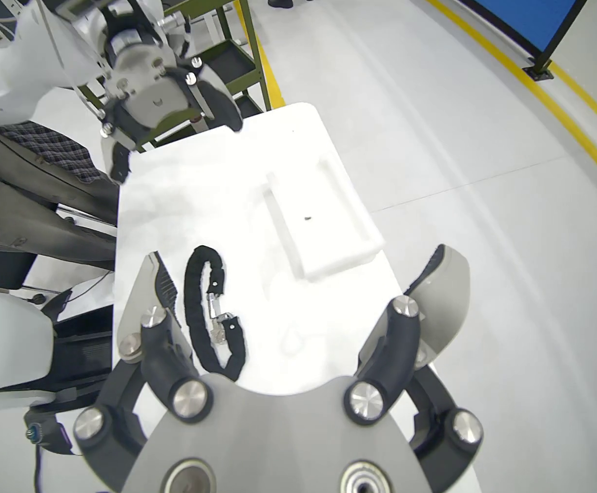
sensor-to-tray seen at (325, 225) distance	19.5 in
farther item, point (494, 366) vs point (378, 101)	point (378, 101)
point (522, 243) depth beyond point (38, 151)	17.3 in
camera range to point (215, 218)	21.4 in
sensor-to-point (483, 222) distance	43.5 in
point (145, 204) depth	22.9 in
